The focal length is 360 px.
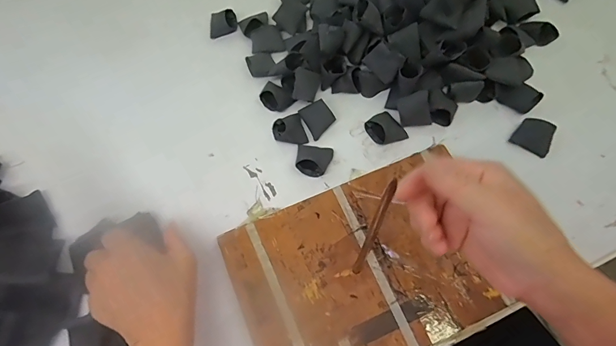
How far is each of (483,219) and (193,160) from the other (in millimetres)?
319

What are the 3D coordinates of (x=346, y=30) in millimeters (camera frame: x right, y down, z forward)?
(46, -170, 435)

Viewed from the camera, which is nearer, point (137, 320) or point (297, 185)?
point (137, 320)

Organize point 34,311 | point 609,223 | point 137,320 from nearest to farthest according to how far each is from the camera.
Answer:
point 137,320 < point 34,311 < point 609,223

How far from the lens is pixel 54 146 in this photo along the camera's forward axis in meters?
0.44

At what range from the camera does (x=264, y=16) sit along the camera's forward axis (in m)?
0.50

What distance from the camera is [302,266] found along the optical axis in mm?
368

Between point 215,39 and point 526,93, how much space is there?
1.311 feet

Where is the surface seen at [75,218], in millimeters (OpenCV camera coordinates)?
(-253, 50, 396)

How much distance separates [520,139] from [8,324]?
0.56 meters

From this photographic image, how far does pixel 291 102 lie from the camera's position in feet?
1.43

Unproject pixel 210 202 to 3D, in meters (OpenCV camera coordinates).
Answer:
(-0.108, 0.033, 0.406)

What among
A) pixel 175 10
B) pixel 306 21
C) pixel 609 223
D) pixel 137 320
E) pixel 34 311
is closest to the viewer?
pixel 137 320

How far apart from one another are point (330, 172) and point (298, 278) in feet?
0.41

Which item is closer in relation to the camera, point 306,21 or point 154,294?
point 154,294

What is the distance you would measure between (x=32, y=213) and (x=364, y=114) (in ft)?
1.26

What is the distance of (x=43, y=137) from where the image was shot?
1.478 ft

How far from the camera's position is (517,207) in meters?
0.23

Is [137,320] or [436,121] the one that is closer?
[137,320]

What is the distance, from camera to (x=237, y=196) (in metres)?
0.41

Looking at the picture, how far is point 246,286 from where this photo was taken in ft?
1.19

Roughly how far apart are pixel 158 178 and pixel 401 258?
0.28 meters

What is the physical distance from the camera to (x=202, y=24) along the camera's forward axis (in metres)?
0.51
